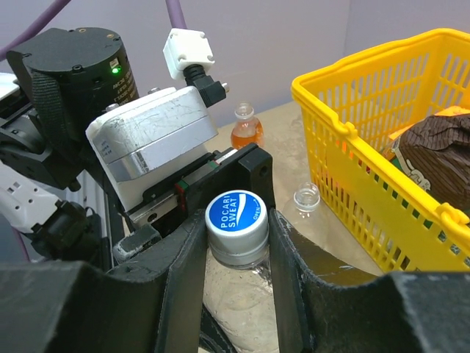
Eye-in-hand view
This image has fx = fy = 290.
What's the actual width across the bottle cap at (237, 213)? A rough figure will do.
3 cm.

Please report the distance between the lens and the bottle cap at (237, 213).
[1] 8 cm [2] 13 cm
2

